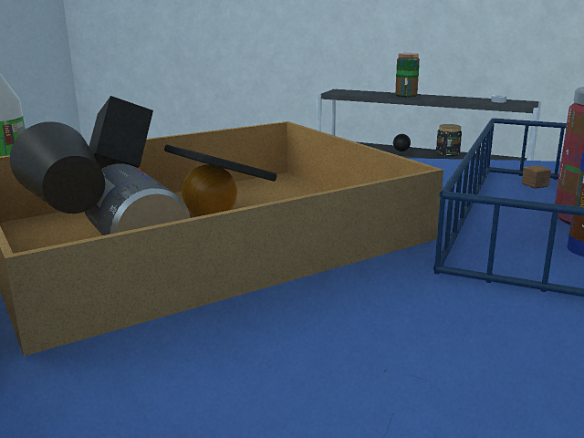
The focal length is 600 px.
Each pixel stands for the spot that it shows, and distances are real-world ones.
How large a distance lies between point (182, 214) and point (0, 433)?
0.823 ft

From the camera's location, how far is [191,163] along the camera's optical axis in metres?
0.770

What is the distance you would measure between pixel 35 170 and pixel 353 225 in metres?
0.286

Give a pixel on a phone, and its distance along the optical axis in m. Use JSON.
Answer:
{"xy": [221, 162], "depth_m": 0.555}

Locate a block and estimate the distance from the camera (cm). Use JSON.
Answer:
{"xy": [536, 176], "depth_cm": 77.4}

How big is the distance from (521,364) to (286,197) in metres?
0.397

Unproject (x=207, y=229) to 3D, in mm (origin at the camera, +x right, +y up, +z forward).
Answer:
(-66, -8, 472)

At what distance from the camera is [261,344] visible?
1.425 ft

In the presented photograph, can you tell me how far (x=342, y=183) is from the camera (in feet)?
2.427

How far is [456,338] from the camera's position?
0.439 m

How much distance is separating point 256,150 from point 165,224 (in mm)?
377

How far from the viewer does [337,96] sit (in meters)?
2.230

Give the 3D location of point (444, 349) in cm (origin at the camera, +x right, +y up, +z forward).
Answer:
(10.9, -9.4, 42.4)

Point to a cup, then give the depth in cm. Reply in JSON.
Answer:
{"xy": [57, 167], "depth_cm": 51.5}

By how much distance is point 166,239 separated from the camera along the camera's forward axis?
1.496 ft

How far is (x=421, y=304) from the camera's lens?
48.8cm

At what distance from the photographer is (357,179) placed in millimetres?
712
